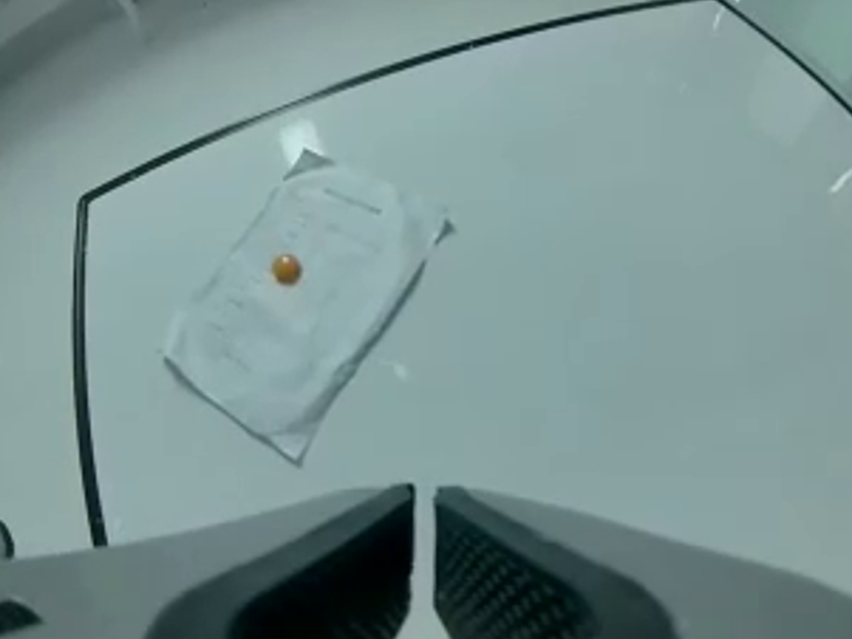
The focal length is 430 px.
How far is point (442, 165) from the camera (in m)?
0.488
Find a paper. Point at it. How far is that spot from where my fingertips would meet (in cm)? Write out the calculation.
Where the fingertips would meet: at (398, 473), depth ~ 10.7 cm
Paper: at (304, 301), depth ~ 42.3 cm
Ahead = object depth - fingertip depth = 42.3 - 10.7 = 31.6 cm
Right of the fingertips ~ -11.5 cm
Down from the fingertips ~ -2.5 cm
Distance = sqrt(ahead**2 + right**2 + down**2) = sqrt(31.6**2 + (-11.5)**2 + (-2.5)**2) = 33.7 cm
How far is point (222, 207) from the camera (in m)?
0.486
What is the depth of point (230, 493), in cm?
34.2
